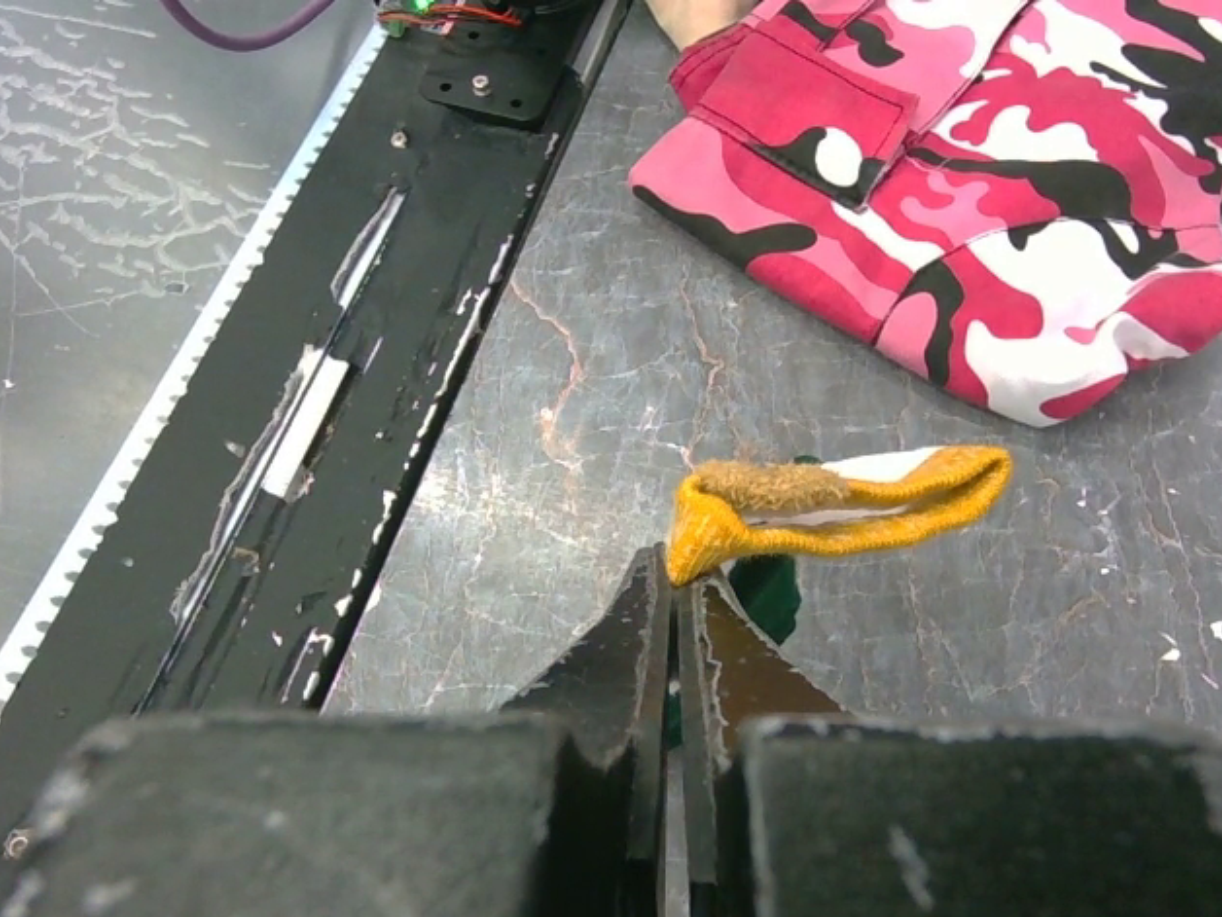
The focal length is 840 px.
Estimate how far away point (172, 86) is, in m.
0.46
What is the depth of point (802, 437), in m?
0.39
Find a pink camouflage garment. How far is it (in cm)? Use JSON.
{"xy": [962, 166], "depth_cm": 40.4}
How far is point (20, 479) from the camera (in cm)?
36.7
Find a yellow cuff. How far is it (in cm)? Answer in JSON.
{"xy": [864, 505], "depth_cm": 13.3}
